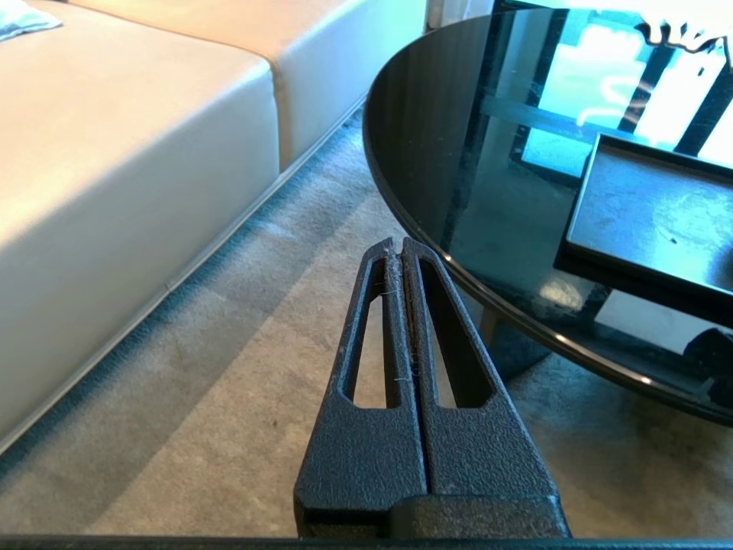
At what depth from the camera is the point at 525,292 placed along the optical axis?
50.6cm

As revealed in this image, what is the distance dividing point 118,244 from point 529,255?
1.871 ft

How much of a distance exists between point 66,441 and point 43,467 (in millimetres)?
48

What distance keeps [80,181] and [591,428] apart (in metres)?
0.894

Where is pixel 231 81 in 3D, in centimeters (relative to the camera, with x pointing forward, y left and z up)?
(86.8, 23.5, 33.6)

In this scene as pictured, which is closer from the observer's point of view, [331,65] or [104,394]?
[104,394]

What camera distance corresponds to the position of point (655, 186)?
626 millimetres

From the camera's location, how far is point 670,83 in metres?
0.845

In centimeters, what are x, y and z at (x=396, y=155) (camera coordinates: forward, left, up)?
(66.1, -3.9, 15.6)

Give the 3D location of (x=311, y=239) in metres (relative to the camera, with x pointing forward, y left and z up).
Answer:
(1.203, 0.132, 0.083)

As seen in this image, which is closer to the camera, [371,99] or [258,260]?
[371,99]

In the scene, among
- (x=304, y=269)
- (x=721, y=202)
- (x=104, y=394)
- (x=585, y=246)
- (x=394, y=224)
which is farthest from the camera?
(x=394, y=224)

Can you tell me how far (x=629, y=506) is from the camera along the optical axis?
2.586 ft

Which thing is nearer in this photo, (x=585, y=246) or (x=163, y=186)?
(x=585, y=246)

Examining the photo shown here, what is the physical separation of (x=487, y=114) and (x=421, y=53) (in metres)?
0.207

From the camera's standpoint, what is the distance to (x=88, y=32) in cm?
94.5

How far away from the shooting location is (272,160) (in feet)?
3.580

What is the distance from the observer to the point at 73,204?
63.1 cm

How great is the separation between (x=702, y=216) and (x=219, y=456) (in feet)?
2.536

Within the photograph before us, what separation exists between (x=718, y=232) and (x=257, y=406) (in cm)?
73.2

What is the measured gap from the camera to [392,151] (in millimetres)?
668

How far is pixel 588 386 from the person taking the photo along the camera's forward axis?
940mm

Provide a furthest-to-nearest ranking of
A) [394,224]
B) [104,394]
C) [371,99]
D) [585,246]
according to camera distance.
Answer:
[394,224] → [104,394] → [371,99] → [585,246]
